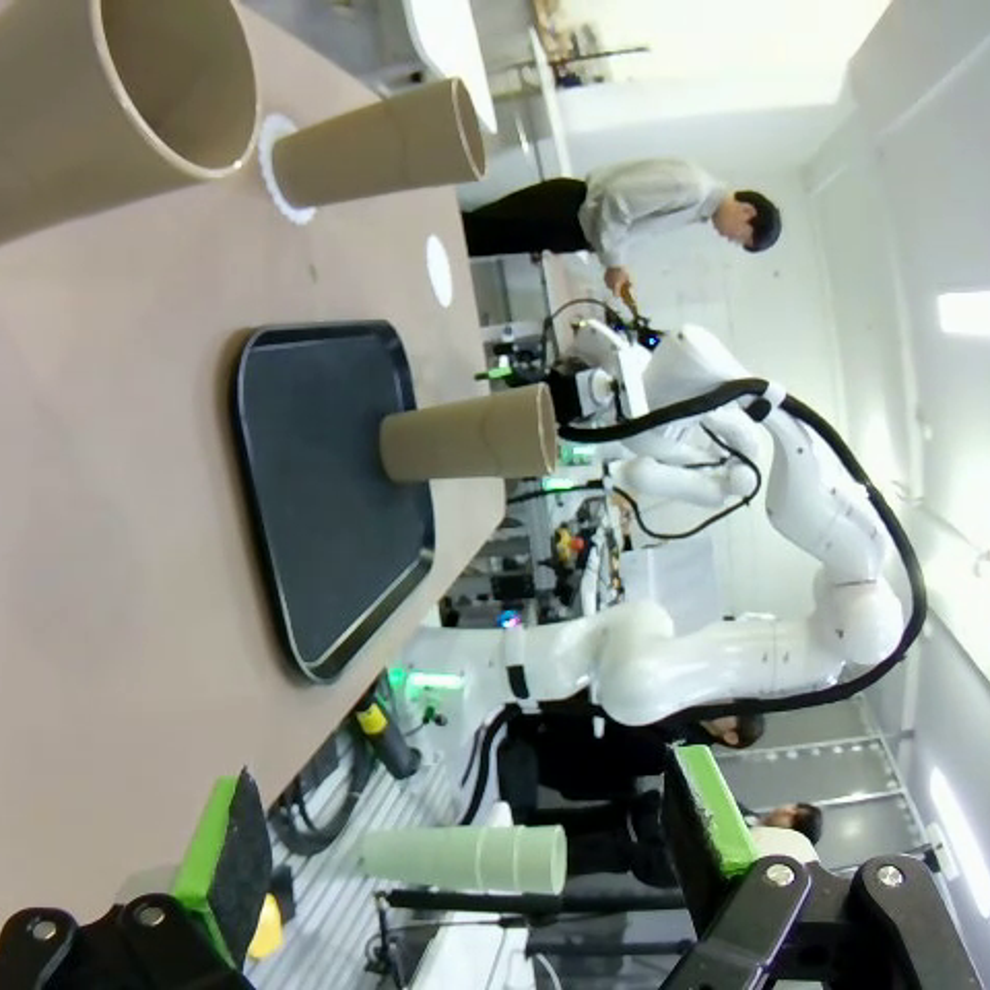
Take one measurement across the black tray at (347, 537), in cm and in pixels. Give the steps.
Real size ≈ 26.2 cm
Edges: (310, 327), (362, 644)
Apparent size = sqrt((362 - 310)^2 + (644 - 327)^2) = 321 px
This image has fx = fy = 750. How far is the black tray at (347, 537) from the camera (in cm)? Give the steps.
Distance = focal length * real size / apparent size = 750 * 26.2 / 321 = 61.2 cm
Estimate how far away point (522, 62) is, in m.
3.38
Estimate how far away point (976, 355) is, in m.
2.44
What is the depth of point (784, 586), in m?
4.74
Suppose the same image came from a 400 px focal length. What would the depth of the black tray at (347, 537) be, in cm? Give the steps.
Distance = focal length * real size / apparent size = 400 * 26.2 / 321 = 32.6 cm
